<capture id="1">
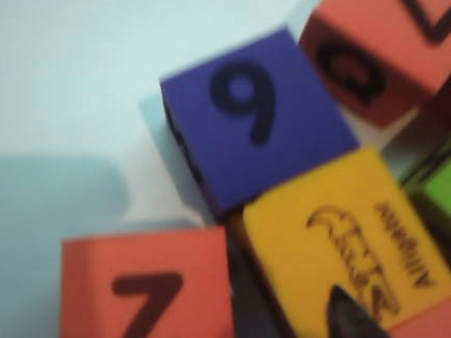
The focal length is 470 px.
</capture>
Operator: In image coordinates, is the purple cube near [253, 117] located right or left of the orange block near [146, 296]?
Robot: right
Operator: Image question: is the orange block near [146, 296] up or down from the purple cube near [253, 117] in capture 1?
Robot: down
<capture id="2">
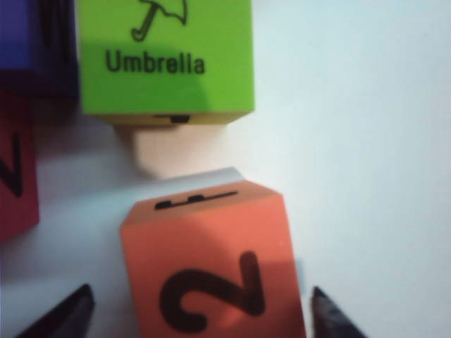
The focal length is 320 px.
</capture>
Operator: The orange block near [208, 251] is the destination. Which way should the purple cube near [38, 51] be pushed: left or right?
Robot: right
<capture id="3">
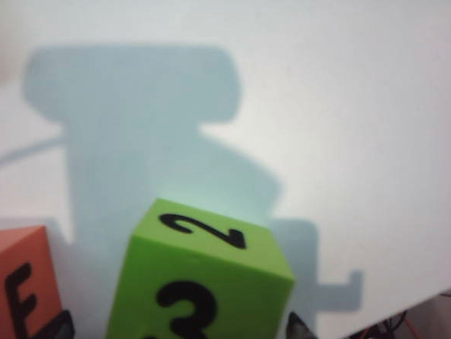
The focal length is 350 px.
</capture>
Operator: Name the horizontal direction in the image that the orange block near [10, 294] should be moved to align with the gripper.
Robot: right
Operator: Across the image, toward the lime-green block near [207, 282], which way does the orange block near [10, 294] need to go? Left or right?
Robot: right
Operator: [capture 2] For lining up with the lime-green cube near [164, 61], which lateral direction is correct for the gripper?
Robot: left
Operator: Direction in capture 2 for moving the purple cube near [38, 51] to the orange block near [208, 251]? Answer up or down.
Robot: down
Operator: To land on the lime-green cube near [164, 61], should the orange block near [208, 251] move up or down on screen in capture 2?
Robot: up
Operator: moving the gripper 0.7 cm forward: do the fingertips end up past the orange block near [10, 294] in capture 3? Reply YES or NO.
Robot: NO
